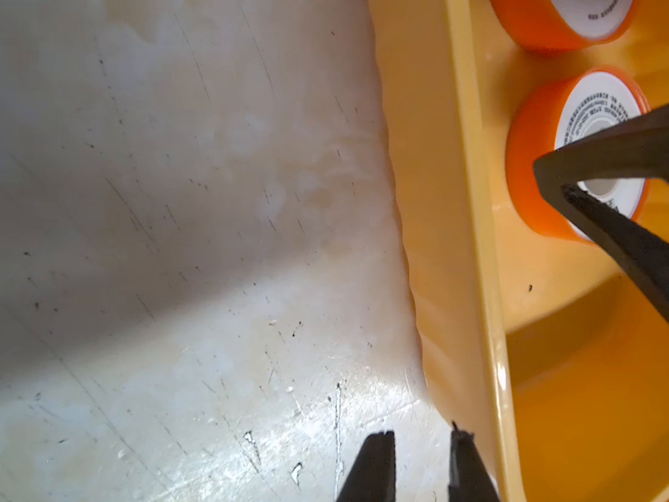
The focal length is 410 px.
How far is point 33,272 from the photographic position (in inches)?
4.75

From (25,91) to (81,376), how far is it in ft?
0.230

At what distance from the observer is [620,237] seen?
110mm

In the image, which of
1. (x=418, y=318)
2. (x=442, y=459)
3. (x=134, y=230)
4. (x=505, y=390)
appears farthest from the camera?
(x=442, y=459)

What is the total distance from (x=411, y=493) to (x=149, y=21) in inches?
7.16

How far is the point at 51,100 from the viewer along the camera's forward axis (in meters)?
0.116

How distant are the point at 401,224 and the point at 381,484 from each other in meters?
0.092

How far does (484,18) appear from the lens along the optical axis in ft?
0.493

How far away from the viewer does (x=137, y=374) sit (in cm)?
13.2

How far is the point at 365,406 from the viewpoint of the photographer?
16.0 centimetres

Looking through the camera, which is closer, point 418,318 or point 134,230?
point 134,230

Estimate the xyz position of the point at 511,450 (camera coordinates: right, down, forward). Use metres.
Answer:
(0.046, 0.048, 0.102)

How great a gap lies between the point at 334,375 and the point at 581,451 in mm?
103

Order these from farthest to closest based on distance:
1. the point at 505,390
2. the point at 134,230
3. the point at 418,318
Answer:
the point at 418,318
the point at 134,230
the point at 505,390

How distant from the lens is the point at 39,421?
0.126 metres

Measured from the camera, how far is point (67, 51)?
0.116 m

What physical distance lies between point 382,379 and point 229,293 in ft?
0.215

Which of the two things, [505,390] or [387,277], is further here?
[387,277]

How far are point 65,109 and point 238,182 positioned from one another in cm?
4.4

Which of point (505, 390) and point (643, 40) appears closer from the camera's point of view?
point (505, 390)

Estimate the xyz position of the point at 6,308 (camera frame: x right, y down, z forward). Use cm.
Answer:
(-7.9, 1.3, 12.0)

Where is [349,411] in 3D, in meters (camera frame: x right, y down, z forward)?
(0.007, 0.056, 0.157)

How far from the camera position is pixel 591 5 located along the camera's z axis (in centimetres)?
14.0
